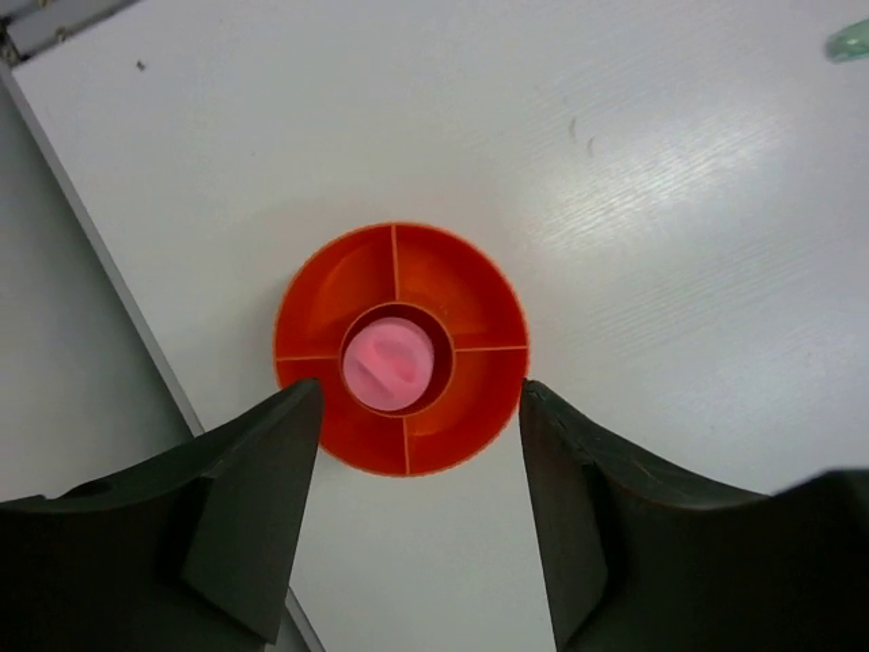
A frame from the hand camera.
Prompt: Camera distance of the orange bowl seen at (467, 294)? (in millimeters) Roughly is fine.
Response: Around 336 mm.

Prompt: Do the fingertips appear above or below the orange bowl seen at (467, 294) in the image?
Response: Below.

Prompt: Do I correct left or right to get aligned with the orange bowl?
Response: Right.

